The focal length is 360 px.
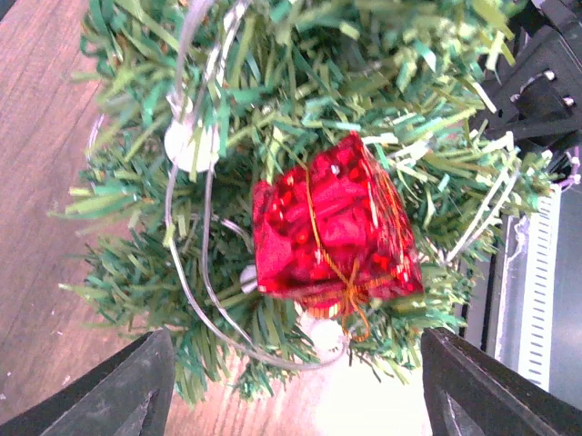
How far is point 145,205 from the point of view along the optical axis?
117mm

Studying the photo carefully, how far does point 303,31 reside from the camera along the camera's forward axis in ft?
0.279

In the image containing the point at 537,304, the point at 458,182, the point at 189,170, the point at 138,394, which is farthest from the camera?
the point at 537,304

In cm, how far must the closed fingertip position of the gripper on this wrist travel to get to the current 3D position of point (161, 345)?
3.4

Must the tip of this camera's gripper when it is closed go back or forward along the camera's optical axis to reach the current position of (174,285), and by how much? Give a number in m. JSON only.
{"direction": "forward", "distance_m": 0.034}

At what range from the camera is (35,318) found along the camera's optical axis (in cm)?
38.5

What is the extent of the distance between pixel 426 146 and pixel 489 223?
3.6 cm

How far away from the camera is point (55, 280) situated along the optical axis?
15.74 inches

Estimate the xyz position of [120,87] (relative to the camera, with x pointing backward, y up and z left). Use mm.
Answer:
(-72, 27, 36)

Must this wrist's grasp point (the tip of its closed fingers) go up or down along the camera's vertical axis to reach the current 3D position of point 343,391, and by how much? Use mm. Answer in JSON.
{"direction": "down", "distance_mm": 156}

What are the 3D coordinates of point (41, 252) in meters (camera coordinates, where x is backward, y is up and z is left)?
(-0.407, -0.037, 0.293)

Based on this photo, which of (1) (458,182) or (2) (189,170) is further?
(1) (458,182)

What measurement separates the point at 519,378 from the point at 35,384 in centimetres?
45.5

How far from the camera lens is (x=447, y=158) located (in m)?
0.123

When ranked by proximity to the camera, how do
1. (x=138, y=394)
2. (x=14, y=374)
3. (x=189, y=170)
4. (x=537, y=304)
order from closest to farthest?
(x=138, y=394) → (x=189, y=170) → (x=14, y=374) → (x=537, y=304)

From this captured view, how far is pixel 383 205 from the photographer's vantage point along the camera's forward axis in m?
0.089

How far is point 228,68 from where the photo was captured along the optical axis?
0.282 ft

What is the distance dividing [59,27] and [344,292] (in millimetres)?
621

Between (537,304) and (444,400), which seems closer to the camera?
(444,400)

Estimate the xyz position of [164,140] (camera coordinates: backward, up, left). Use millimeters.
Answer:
(-99, 23, 36)

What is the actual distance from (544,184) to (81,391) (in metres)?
0.142

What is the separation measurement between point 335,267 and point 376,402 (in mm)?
376

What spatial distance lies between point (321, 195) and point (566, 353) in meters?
0.508

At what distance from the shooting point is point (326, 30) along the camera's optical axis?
83mm

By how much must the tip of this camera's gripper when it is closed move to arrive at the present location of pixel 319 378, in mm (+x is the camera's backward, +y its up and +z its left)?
(-303, -142, -27)

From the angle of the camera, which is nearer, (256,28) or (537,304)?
(256,28)

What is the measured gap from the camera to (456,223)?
0.427 feet
